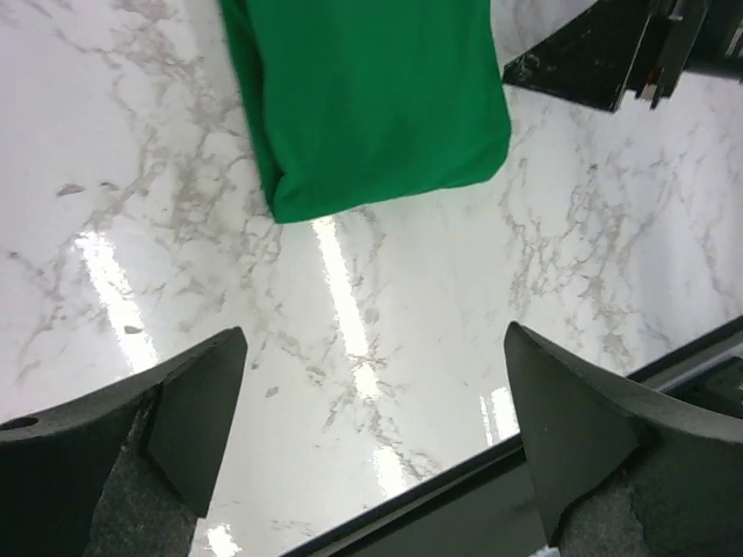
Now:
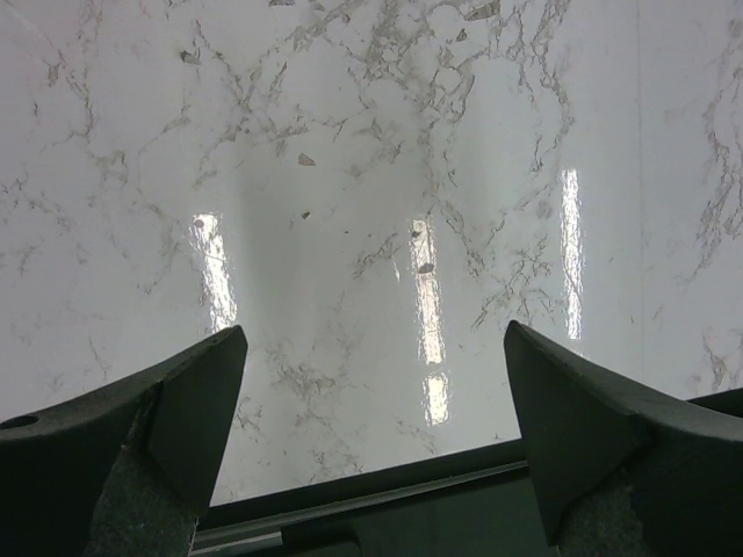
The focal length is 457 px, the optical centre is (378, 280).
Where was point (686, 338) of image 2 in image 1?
hidden
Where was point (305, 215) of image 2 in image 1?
hidden
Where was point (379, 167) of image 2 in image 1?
[207, 318]
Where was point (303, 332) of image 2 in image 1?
hidden
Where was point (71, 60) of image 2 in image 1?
out of view
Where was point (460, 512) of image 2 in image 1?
out of view
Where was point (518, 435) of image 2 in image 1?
[383, 500]
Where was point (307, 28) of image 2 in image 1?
[105, 210]
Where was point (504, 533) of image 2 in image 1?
out of view
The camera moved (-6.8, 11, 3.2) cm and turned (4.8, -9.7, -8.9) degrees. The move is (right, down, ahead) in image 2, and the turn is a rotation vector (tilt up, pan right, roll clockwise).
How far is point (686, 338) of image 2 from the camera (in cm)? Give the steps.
Same point in image 1: hidden, so can't triangulate
Depth by eye ≈ 35.7 cm
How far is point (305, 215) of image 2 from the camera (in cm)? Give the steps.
Same point in image 1: hidden, so can't triangulate
Depth by eye ≈ 28.5 cm
